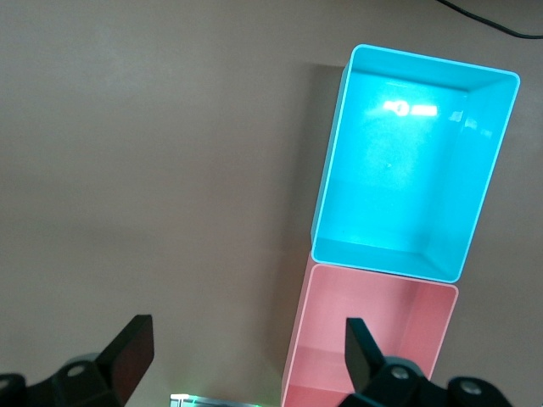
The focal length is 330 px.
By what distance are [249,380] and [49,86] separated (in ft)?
2.170

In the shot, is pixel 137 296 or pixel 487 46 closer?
pixel 487 46

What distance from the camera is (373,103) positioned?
558 millimetres

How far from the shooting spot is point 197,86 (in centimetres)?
54.9

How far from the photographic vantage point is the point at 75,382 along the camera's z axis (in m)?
0.100

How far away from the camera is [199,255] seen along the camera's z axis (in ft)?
2.010

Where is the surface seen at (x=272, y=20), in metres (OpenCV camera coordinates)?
(-0.001, -0.298, 0.528)

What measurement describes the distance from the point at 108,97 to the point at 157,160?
13.1cm

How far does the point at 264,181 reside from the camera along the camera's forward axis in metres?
0.584

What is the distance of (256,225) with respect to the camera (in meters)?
0.601

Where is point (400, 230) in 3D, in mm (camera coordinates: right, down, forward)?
(233, 47, 605)

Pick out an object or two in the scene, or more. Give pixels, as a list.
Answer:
- pink bin [298, 339]
- blue bin [338, 162]

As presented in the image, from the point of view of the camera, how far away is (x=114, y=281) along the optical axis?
2.045 feet

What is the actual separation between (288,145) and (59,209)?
1.415 ft

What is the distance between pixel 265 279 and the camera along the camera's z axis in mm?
623

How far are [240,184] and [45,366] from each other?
553mm

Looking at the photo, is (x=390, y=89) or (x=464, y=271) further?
(x=464, y=271)

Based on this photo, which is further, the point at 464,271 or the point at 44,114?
the point at 464,271
